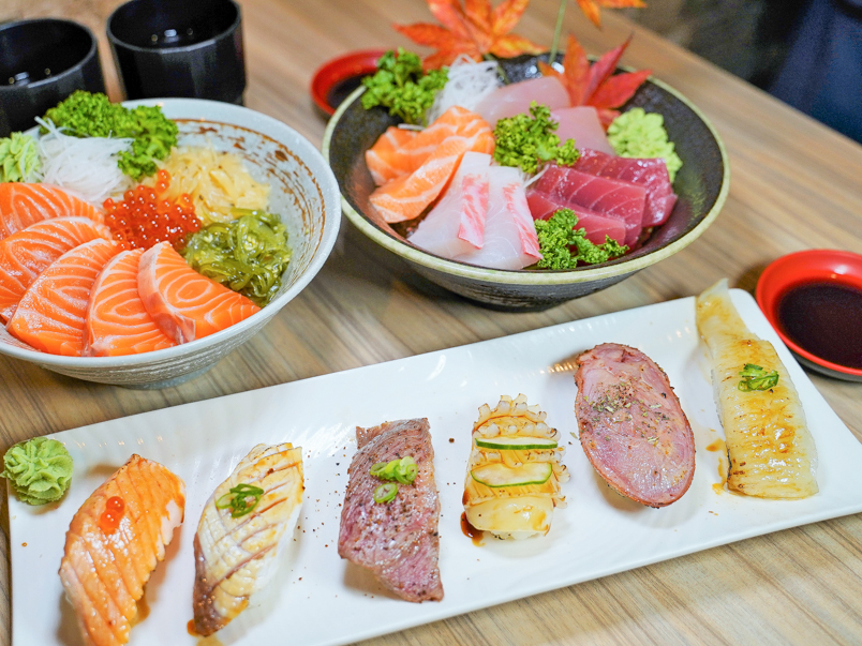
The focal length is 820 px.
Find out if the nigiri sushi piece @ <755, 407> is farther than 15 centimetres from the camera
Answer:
yes
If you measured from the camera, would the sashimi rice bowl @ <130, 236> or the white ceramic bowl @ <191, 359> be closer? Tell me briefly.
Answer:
The white ceramic bowl is closer.
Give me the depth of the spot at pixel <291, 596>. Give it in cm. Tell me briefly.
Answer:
Close to 29.5 centimetres.
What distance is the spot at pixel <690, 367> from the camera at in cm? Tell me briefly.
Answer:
Around 36.8 centimetres.
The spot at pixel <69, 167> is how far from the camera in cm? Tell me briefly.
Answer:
38.2 centimetres or so.
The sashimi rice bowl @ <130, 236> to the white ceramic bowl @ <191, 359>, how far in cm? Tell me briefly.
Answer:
Roughly 9.1 centimetres in a straight line.
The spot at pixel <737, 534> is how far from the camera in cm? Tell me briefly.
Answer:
About 30.9 centimetres.
